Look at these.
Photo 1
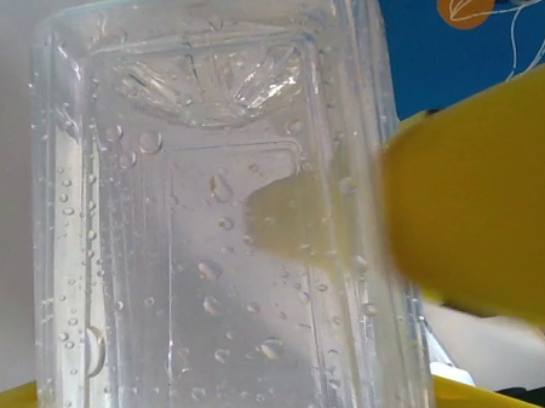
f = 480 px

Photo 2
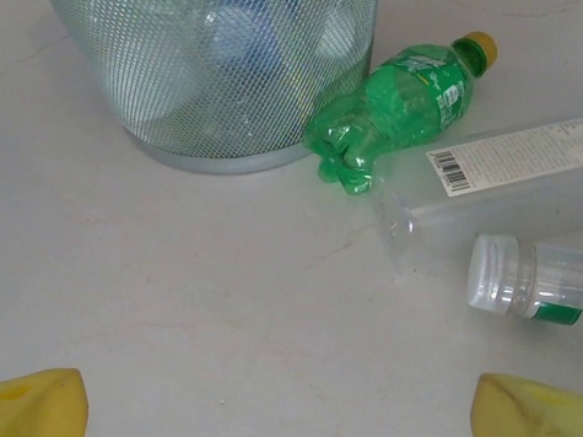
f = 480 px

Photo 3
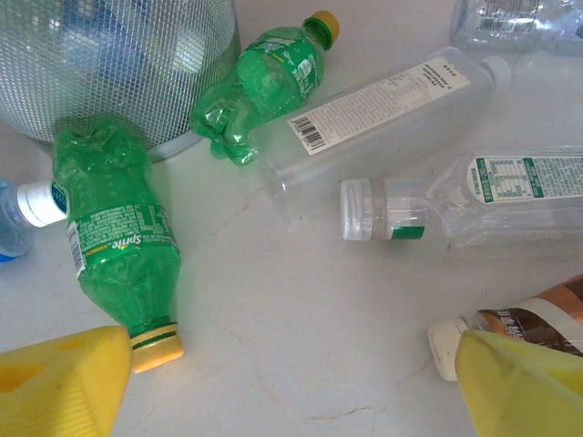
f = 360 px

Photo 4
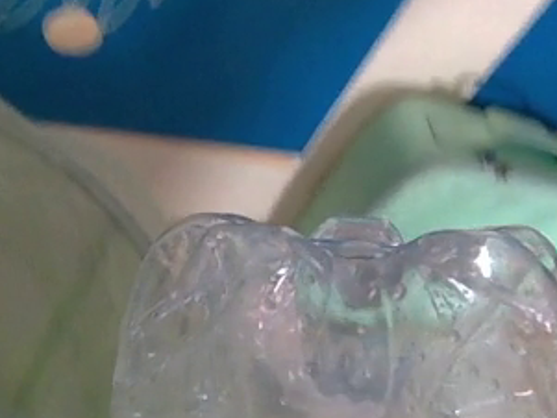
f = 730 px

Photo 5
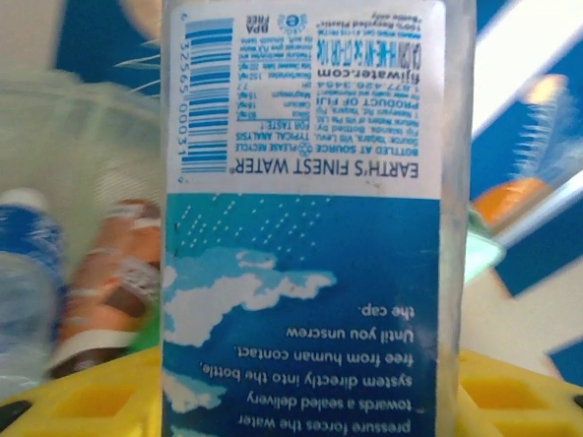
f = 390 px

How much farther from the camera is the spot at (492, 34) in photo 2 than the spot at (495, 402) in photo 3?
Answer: 34.7 centimeters
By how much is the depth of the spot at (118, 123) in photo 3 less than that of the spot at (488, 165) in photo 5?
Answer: 40.0 centimeters
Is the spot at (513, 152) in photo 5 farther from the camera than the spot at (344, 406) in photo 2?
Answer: yes
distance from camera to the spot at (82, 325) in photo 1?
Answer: ~6.8 centimeters
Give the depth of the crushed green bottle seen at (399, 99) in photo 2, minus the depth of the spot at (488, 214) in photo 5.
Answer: -46.1 centimeters
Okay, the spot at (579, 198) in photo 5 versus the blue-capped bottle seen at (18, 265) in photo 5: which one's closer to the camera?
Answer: the blue-capped bottle seen at (18, 265) in photo 5
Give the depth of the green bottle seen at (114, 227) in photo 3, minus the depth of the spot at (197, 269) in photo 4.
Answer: 13.2 centimeters
